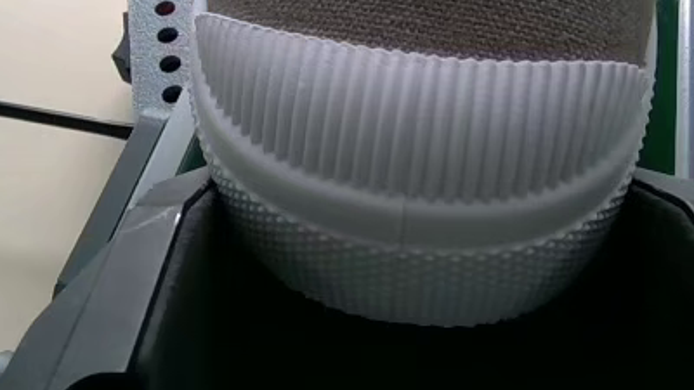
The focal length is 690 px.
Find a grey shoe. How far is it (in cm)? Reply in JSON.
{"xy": [420, 80], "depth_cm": 7.0}
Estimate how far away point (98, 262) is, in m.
0.071
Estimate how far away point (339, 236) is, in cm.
7.5
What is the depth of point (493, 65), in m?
0.071
